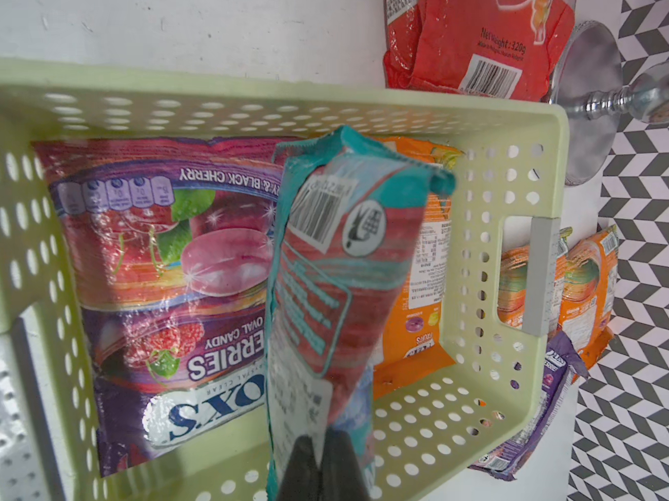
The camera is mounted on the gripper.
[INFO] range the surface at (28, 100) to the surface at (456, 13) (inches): 8.5
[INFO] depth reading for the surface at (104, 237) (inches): 5.5
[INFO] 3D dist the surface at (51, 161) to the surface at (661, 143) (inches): 21.7
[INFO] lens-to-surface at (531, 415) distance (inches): 10.1
